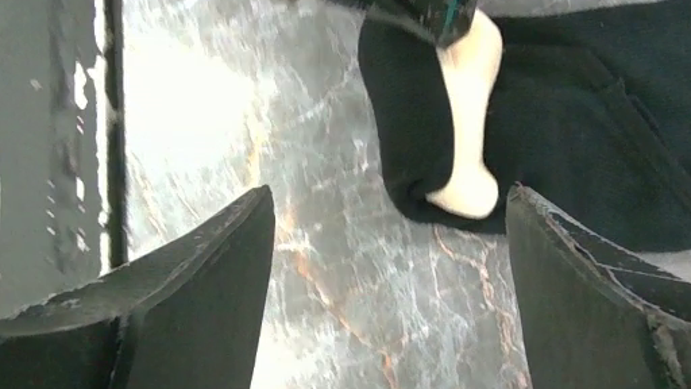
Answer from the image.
Relative to my fingers, the black underwear at [624, 119] is on my right.
Counting only the direction the gripper points, the black underwear at [624, 119] is ahead of the jaw tips by 54 mm.
